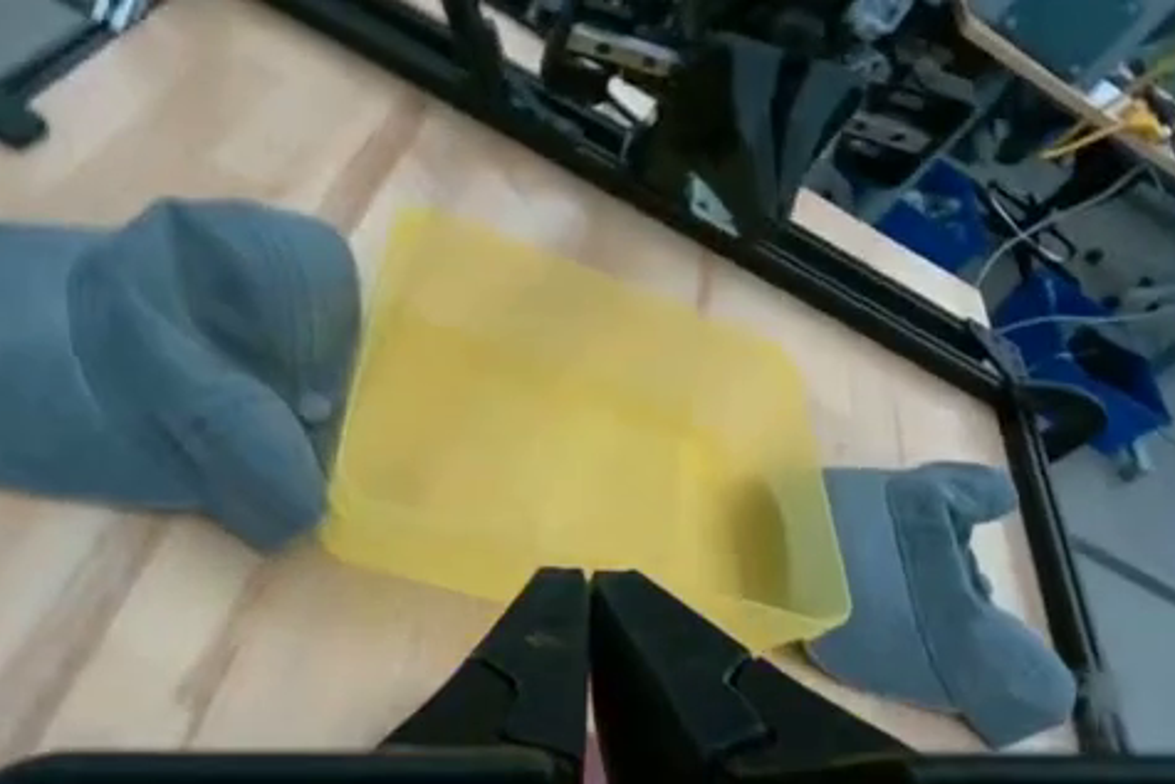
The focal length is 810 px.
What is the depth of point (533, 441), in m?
0.43
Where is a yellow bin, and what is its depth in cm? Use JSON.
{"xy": [580, 434], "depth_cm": 44.7}
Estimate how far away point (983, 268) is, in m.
2.27
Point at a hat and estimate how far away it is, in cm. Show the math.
Location: (90, 362)
Endpoints: (65, 496), (117, 232)
Size in the image = √((117 − 65)² + (496 − 232)²) = 269 px
Physical size ≈ 10.8 cm
Depth = focal length × physical size ÷ size in the image = 810 × 10.8 ÷ 269 = 32.5 cm
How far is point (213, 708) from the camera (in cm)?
29.8
